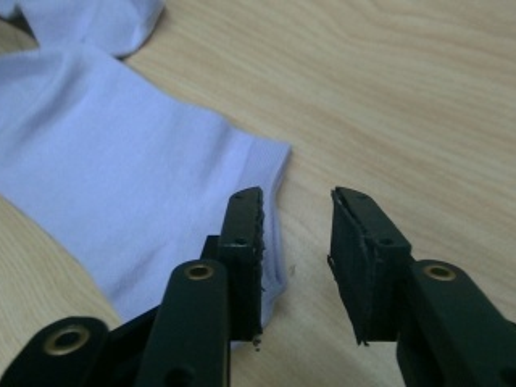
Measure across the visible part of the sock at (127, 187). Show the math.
Physical size ≈ 8.4 cm
Edges: (87, 268), (172, 98)
Size in the image = √((172 − 87)² + (268 − 98)²) = 190 px
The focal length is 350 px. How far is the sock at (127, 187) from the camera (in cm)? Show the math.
Depth = focal length × physical size ÷ size in the image = 350 × 8.4 ÷ 190 = 15.5 cm
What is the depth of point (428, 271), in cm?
6.8
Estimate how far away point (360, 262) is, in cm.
7.7
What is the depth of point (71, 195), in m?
0.147
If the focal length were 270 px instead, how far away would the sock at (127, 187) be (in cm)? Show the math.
Depth = focal length × physical size ÷ size in the image = 270 × 8.4 ÷ 190 = 11.9 cm
